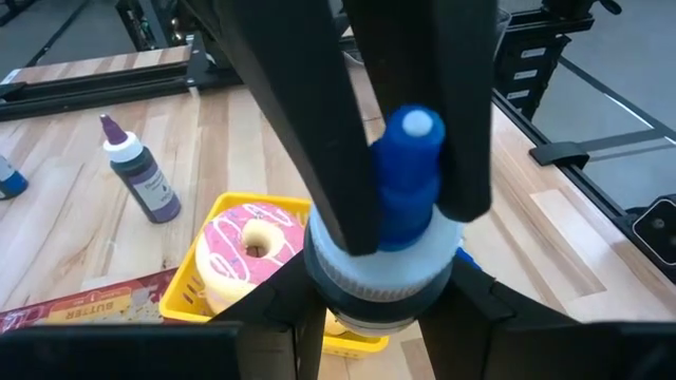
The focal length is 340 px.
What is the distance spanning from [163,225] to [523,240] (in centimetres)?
35.8

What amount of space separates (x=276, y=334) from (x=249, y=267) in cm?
19.4

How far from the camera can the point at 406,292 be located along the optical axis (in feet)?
0.203

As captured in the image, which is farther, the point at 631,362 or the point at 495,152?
the point at 495,152

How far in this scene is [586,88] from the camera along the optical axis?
6.768 feet

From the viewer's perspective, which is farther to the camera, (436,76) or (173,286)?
(173,286)

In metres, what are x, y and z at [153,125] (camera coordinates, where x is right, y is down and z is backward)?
(-0.268, -0.098, -0.488)

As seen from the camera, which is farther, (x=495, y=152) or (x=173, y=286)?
(x=495, y=152)

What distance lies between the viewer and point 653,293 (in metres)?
0.276

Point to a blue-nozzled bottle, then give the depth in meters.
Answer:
[381, 263], 0.057 meters

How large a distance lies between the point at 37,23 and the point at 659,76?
17.099ft

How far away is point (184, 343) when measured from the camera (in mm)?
34

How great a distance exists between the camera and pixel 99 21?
10.836ft

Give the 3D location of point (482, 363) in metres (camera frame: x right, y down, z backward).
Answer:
(0.026, 0.031, -0.062)

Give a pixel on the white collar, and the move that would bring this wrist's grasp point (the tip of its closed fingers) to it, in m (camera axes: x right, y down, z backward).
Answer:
[337, 277], offset (-0.011, -0.004, 0.047)

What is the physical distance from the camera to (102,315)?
275mm

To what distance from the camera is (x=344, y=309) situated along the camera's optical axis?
2.74 inches

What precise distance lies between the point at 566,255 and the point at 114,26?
4.039 metres

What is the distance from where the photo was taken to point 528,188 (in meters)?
0.363

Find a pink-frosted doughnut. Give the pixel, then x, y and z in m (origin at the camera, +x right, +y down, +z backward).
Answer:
(248,243), at (-0.068, 0.037, -0.256)
